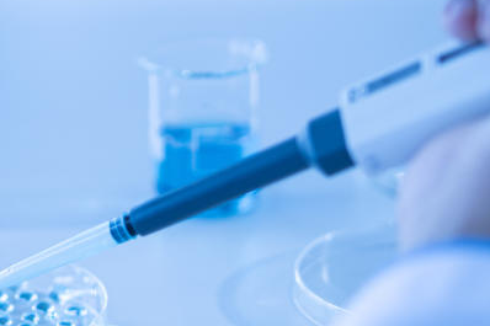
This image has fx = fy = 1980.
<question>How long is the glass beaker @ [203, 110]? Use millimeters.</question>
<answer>The longest measurement of the glass beaker @ [203, 110] is around 71 mm.</answer>
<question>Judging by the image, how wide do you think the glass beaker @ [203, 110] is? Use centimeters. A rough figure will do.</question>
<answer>For the glass beaker @ [203, 110], the width is 4 cm.</answer>
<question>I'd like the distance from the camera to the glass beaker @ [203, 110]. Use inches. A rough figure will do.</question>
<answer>The glass beaker @ [203, 110] has a depth from the camera of 32 in.</answer>
